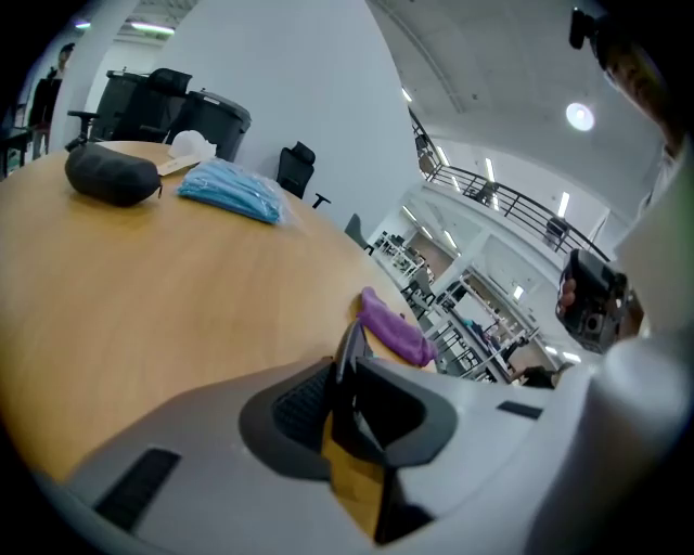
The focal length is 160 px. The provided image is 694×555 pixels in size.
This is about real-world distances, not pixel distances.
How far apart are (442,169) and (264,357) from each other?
603.0 cm

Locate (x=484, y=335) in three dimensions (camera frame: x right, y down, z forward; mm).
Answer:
(1227, 529, 1131)

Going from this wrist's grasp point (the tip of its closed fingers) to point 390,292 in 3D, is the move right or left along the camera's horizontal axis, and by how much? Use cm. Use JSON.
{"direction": "right", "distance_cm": 13.3}

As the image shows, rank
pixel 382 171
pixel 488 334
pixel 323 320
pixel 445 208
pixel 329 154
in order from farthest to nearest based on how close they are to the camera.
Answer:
pixel 445 208, pixel 382 171, pixel 329 154, pixel 488 334, pixel 323 320

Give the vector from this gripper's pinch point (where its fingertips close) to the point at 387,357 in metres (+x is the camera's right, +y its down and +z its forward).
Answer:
(0.054, 0.065, 0.107)

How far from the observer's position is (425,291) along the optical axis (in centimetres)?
218.8

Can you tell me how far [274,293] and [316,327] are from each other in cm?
6.3

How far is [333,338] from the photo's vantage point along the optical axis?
183 millimetres

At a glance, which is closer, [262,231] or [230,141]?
[262,231]

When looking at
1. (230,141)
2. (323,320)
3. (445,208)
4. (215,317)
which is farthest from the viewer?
(445,208)

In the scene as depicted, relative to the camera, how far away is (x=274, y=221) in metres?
0.313

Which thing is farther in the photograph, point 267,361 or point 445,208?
point 445,208

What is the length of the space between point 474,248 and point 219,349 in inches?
157.34

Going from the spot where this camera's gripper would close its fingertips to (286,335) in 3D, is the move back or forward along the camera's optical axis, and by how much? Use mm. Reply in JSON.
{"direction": "forward", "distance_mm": 39}

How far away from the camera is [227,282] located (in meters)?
0.147

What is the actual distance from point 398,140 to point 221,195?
2.667m

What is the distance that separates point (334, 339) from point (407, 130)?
9.464ft

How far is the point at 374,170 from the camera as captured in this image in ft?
6.981

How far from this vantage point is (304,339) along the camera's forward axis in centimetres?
15.8

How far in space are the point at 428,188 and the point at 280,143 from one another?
4.115m

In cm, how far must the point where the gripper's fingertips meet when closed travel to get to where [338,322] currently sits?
10.4

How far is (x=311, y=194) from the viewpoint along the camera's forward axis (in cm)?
205.8

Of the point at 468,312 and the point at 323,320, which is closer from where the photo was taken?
the point at 323,320

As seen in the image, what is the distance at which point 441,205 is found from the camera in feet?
12.178

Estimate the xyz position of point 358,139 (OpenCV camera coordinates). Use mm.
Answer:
(179, -1770, 1751)

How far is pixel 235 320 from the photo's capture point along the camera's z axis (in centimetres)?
12.6

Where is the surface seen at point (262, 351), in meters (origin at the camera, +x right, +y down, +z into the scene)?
(-0.068, 0.064, 0.121)
